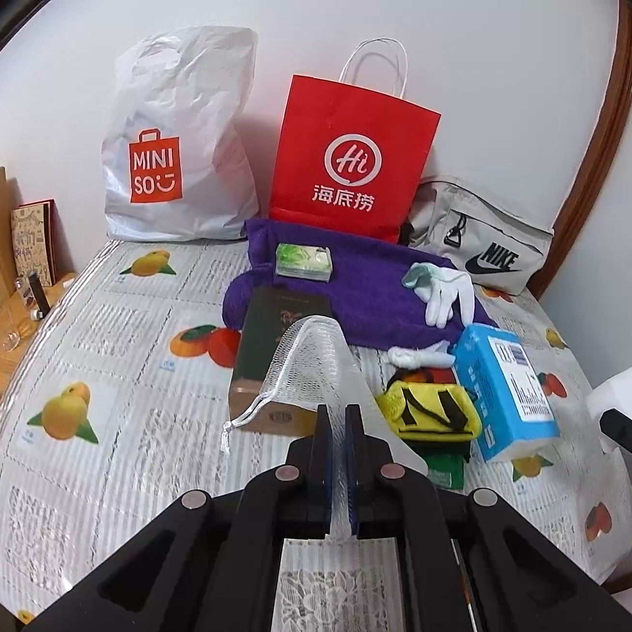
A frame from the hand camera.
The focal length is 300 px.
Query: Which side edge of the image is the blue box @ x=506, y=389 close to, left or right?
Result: right
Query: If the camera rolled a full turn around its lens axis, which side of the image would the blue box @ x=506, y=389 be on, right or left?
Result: right
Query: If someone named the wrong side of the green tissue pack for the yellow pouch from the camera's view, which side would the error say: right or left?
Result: left
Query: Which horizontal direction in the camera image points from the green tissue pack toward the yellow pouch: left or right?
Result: right
